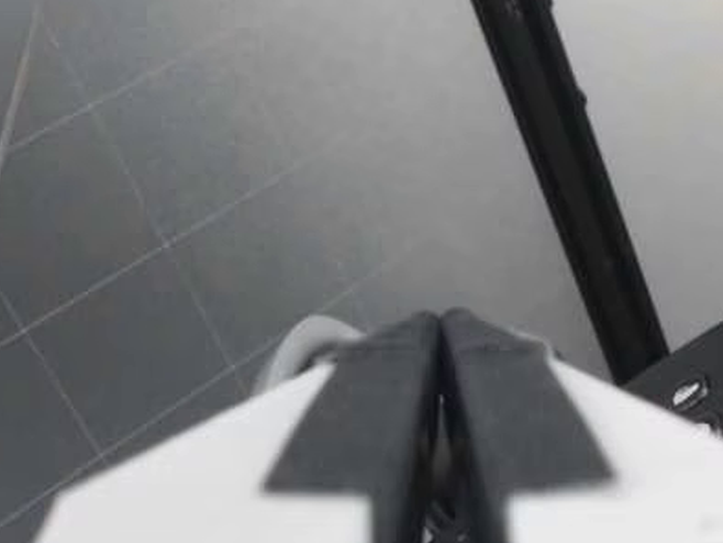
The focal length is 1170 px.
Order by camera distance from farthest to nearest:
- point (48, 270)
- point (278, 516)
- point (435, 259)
point (435, 259), point (48, 270), point (278, 516)

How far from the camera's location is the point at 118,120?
35.5 centimetres

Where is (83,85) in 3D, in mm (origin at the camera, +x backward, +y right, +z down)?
(-348, -81, -54)

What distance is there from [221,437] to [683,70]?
16.33 inches

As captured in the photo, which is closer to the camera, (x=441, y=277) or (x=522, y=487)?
(x=522, y=487)

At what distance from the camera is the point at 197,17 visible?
0.364 metres

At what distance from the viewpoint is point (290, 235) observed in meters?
0.389

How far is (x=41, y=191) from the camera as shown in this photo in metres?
0.346

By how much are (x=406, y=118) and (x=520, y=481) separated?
1.128 ft

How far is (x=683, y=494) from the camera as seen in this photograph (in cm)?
6.8

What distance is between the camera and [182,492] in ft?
0.232

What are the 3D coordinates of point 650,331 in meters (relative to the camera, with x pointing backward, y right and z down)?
(-0.464, 0.116, 0.024)

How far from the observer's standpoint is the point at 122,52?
0.353 meters

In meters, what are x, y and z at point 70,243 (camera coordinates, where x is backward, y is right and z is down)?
(-0.352, -0.085, -0.008)

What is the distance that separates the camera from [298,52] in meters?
0.383

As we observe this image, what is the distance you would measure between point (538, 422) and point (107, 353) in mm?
295

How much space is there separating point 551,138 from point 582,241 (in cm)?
4.3

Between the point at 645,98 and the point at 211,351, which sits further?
the point at 645,98

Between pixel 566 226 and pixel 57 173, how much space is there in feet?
0.642

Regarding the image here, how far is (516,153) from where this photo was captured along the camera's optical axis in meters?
0.436

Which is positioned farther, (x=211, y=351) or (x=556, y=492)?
(x=211, y=351)

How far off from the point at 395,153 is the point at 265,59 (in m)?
0.058

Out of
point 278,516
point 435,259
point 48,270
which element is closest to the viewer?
point 278,516
